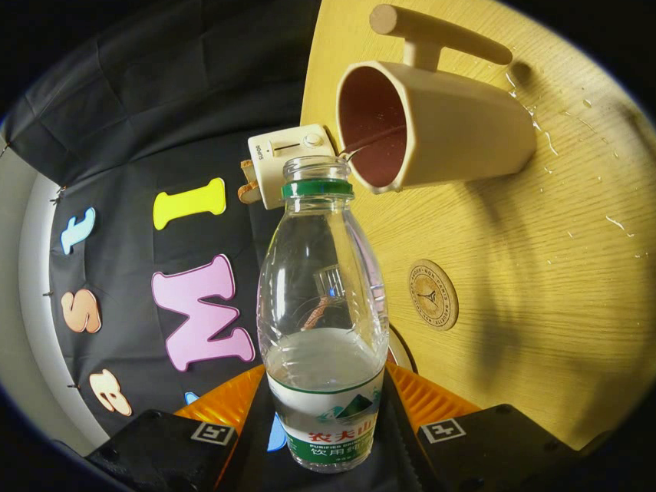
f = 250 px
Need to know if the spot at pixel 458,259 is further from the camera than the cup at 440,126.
Yes.
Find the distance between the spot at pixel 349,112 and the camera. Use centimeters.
~13.6 cm.
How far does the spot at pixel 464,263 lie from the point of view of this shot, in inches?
~8.8 in.
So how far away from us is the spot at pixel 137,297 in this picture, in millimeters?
~639 mm.
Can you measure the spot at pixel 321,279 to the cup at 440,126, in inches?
~3.3 in.
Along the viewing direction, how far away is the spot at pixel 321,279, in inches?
~3.9 in.
